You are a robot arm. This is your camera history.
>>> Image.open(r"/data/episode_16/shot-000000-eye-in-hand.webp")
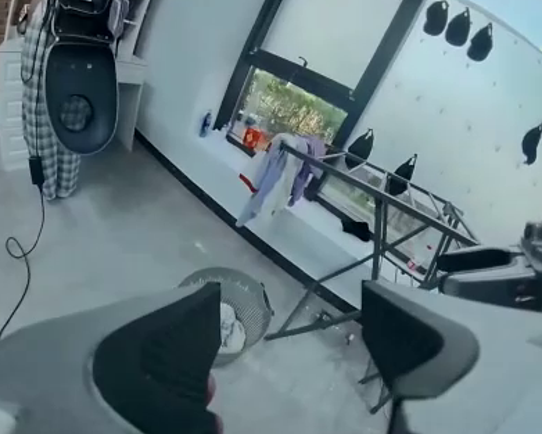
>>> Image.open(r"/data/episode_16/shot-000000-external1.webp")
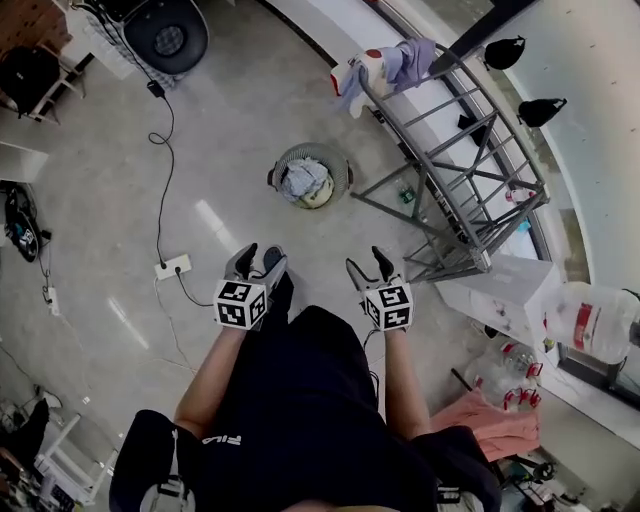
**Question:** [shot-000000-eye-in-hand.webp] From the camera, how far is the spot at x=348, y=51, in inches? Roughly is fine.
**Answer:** 38 inches.

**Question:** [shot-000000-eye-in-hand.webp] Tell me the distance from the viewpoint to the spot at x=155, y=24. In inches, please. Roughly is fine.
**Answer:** 50 inches.

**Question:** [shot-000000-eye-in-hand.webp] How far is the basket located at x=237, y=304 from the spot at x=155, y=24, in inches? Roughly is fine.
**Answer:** 88 inches.

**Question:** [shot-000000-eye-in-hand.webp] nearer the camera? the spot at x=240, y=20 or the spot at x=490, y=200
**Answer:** The spot at x=490, y=200.

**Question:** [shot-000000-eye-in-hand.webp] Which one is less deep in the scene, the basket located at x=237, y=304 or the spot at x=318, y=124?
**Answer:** The basket located at x=237, y=304.

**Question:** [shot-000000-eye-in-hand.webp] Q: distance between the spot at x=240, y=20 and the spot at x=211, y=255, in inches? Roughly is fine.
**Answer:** 60 inches.

